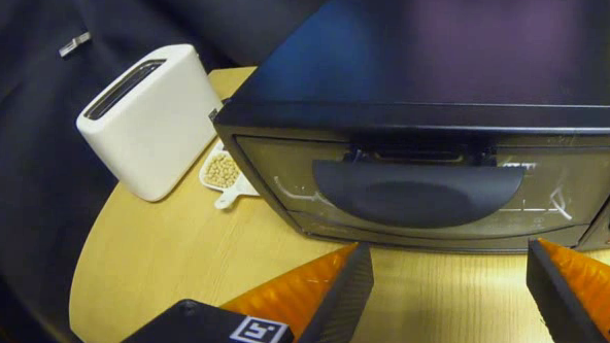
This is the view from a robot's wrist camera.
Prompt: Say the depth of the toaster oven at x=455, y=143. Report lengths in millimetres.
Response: 153 millimetres

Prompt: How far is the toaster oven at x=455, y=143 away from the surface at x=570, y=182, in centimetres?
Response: 8.0 centimetres

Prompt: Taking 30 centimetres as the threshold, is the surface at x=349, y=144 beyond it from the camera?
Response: no

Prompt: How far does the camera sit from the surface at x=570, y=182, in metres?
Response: 0.150 metres

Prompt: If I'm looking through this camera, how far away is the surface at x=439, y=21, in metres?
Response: 0.228 metres

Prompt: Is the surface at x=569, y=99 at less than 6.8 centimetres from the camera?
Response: no

